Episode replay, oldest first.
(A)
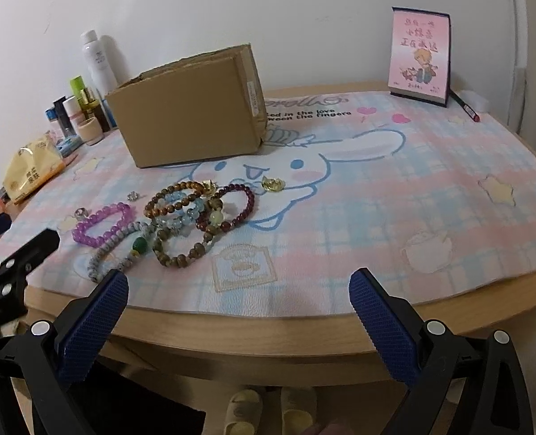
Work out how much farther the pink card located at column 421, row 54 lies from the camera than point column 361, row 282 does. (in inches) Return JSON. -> {"value_in": 9}
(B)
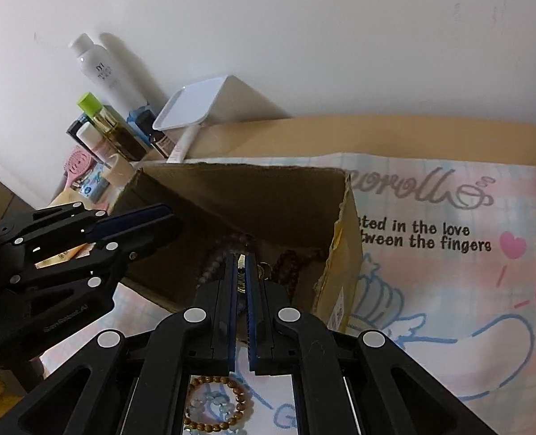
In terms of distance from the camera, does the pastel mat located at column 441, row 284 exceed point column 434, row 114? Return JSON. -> {"value": false}
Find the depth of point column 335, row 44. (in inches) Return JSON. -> {"value_in": 10}
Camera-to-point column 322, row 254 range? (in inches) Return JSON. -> {"value_in": 9}
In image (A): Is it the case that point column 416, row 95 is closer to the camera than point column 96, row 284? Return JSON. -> {"value": false}
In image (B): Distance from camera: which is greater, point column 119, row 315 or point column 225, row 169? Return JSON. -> {"value": "point column 119, row 315"}
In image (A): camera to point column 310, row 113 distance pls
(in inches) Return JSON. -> {"value_in": 16}
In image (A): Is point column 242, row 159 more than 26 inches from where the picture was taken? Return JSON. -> {"value": false}
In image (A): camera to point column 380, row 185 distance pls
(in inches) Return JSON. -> {"value_in": 9}
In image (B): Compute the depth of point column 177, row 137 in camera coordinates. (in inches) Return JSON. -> {"value_in": 14}
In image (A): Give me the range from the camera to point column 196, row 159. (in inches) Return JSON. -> {"value_in": 13}
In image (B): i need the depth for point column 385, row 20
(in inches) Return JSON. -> {"value_in": 8}
